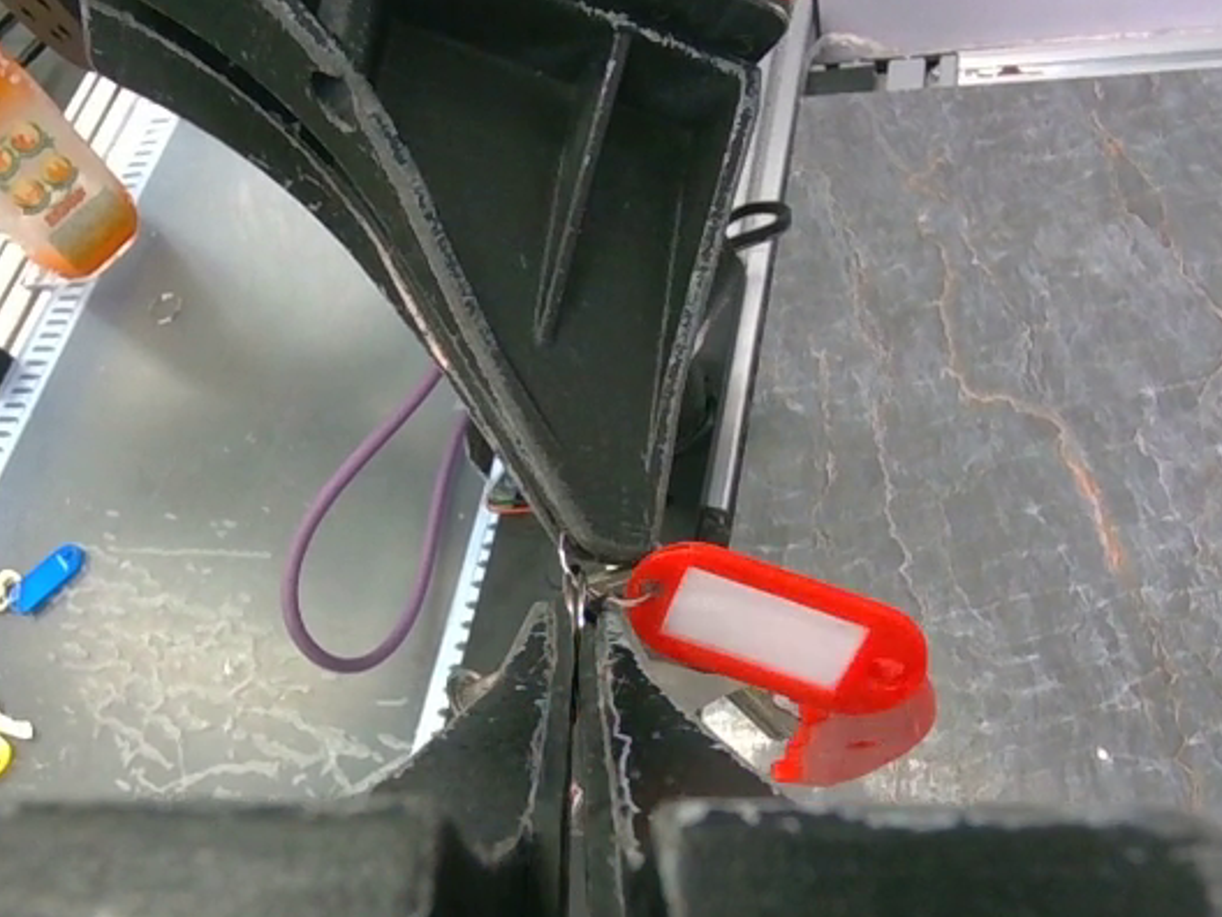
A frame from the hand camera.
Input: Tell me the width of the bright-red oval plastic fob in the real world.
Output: 1.8 cm
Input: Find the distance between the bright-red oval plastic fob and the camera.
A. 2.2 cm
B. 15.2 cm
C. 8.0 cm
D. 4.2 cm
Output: B.
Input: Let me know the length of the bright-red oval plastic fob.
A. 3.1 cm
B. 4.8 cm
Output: B.
